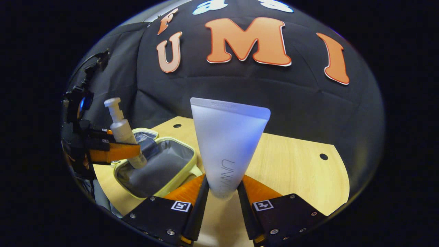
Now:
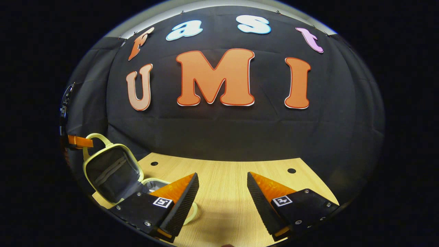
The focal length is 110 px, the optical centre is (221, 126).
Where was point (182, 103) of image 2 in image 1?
[212, 60]
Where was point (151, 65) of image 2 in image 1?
[180, 32]
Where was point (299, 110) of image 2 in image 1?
[340, 85]
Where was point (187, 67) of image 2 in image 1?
[217, 30]
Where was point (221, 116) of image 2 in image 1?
[254, 74]
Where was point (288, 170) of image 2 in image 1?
[320, 155]
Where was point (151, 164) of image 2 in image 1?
[173, 126]
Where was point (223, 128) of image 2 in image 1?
[256, 89]
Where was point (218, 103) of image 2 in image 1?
[251, 61]
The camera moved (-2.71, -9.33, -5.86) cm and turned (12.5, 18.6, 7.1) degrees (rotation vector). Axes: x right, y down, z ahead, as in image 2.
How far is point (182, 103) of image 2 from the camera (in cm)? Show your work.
In image 1: (212, 60)
Lens distortion: too large to triangulate
Estimated depth: about 49.6 cm
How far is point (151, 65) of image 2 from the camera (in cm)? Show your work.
In image 1: (180, 32)
Lens distortion: too large to triangulate
Estimated depth: about 43.3 cm
